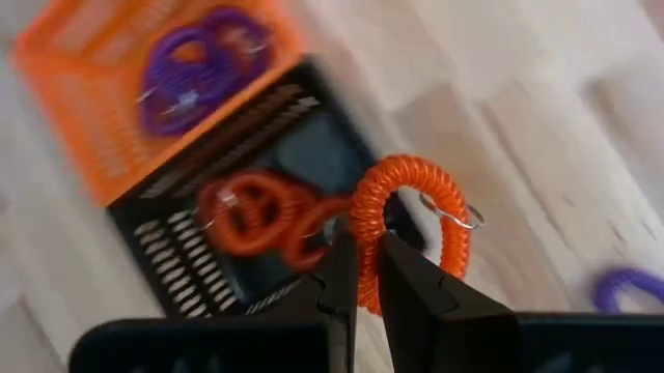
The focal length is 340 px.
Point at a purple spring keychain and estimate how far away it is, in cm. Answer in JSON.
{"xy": [188, 86], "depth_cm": 20.9}
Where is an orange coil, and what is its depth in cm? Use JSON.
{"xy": [402, 170], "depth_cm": 10.7}
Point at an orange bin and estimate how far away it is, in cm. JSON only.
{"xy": [84, 47], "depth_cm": 21.9}
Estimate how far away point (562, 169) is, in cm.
18.1
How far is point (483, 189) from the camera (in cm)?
19.3
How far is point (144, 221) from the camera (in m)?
0.208
